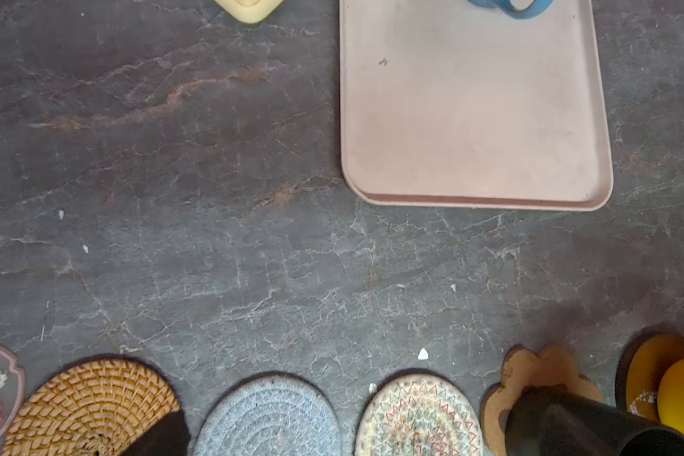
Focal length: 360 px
TCP correction for the grey coaster at [267, 452] = Left 0.067 m; down 0.163 m.
end effector approach distance the grey coaster at [267, 452] = 0.102 m.
